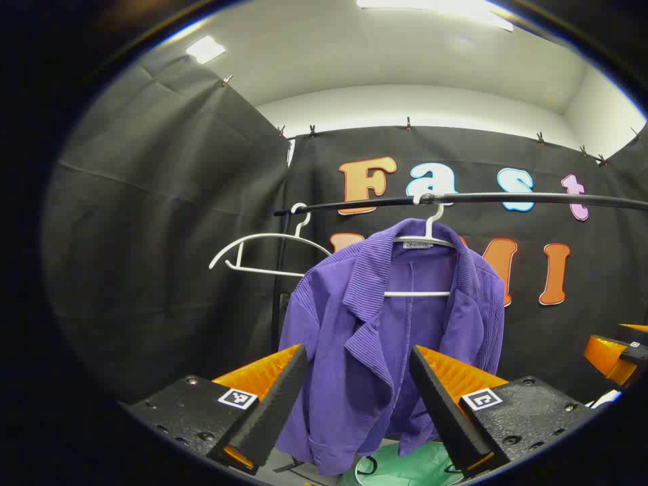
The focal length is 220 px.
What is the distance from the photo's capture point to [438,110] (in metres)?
0.96

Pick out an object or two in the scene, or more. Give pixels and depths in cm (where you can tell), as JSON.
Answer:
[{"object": "black clothes rail", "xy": [538, 198], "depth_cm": 19.1}, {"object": "purple ribbed jacket", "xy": [370, 324], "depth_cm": 24.8}, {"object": "white hanger", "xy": [428, 233]}]

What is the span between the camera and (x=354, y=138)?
1073 mm

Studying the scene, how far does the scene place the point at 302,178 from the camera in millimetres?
1160

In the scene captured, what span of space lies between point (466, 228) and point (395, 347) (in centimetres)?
67.6

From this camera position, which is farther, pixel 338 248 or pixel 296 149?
pixel 296 149

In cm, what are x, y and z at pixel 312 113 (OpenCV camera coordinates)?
(-13.1, -104.5, 129.5)

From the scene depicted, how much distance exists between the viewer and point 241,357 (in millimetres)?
739

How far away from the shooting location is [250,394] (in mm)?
70

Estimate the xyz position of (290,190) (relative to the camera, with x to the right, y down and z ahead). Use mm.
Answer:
(-195, -334, 1174)

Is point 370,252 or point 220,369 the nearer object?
point 370,252

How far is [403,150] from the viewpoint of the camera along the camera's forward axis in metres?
0.92

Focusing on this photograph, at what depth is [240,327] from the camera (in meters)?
0.78

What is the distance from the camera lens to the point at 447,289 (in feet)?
0.99

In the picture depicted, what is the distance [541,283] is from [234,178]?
1364mm

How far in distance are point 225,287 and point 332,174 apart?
2.584 feet

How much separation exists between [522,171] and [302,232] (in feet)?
3.78

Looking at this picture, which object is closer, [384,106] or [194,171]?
[194,171]
